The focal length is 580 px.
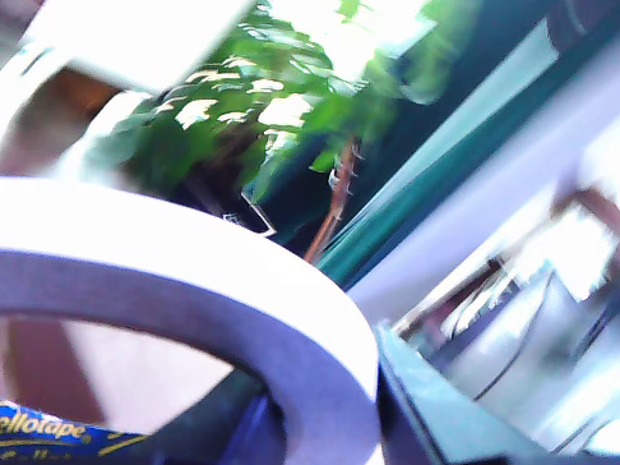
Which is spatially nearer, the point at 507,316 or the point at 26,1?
the point at 26,1

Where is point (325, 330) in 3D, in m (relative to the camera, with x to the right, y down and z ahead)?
(0.002, 0.014, 0.084)

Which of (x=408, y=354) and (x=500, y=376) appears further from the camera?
(x=500, y=376)

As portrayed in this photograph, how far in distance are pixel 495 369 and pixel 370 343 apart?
2.728 m

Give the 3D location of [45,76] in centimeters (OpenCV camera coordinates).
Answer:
(-30.5, -18.1, 66.9)

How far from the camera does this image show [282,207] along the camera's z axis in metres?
1.128

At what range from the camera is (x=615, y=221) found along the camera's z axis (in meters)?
2.384

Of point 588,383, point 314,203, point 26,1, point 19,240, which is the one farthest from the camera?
point 588,383

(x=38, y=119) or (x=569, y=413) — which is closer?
(x=38, y=119)

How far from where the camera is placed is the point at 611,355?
2.418m

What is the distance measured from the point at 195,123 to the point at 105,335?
0.938 ft

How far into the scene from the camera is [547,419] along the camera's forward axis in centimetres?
254.5

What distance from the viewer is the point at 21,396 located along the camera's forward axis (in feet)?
1.128

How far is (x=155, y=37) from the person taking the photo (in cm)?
51.7

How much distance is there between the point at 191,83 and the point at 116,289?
593mm

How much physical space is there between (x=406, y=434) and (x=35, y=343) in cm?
31.3

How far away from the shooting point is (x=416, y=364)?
10.9cm

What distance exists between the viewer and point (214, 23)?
0.549 metres

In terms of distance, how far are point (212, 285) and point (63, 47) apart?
45.9 centimetres

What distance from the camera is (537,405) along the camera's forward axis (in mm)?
2566

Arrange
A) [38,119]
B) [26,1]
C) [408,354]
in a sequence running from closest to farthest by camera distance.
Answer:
1. [408,354]
2. [26,1]
3. [38,119]

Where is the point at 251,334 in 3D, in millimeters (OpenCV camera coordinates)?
(-8, 14, 80)

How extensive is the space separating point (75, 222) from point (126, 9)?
45.9 centimetres
